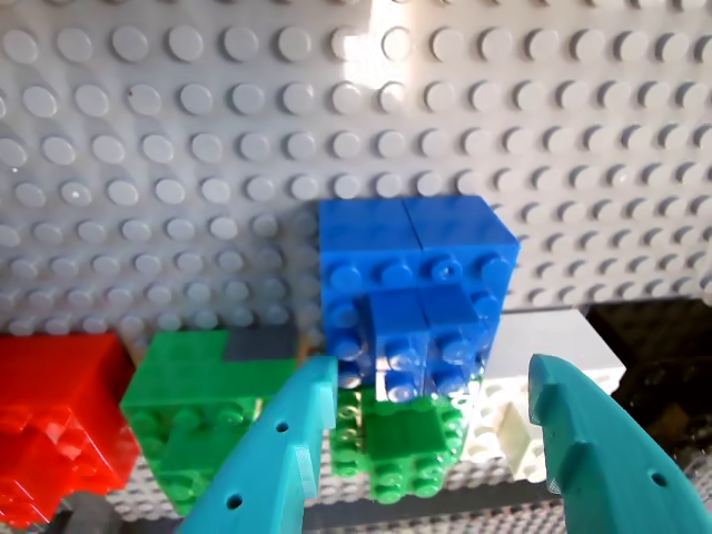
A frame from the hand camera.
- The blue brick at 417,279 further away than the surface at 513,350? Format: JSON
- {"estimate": false}
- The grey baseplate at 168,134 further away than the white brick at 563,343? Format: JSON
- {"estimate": false}
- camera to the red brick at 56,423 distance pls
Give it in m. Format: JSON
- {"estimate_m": 0.070}
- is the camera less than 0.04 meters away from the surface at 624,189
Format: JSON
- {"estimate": false}
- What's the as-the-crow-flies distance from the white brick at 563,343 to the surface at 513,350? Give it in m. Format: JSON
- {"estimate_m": 0.012}
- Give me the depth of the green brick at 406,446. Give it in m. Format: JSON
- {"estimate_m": 0.073}
